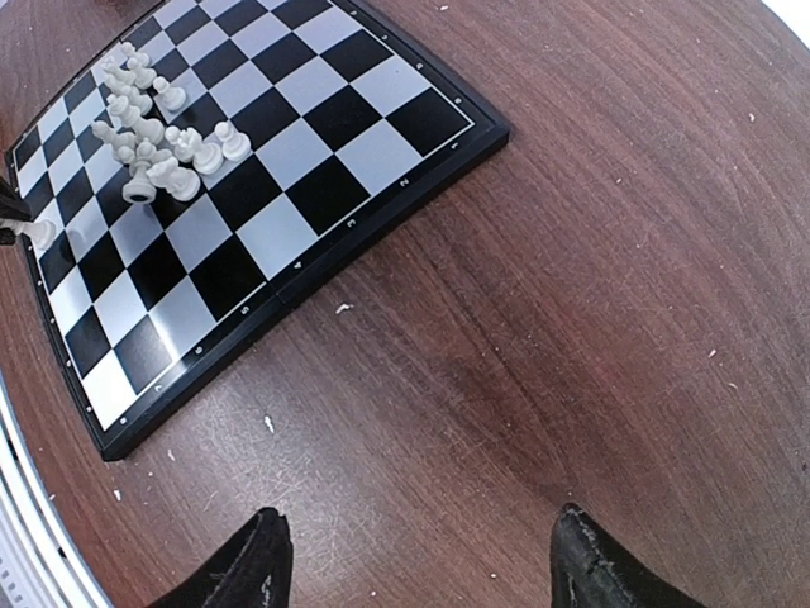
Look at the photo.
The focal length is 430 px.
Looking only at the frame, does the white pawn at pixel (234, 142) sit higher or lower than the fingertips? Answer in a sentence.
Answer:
In the frame, the white pawn at pixel (234, 142) appears higher than the fingertips.
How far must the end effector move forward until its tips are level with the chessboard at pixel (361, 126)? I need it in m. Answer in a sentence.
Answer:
That'd be 0.162 m.
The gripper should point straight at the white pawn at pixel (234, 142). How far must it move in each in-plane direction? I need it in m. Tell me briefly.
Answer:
About 0.094 m left and 0.082 m up.
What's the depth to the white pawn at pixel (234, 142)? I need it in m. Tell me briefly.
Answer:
Close to 0.201 m.
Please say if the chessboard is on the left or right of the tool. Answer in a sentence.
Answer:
That's left.
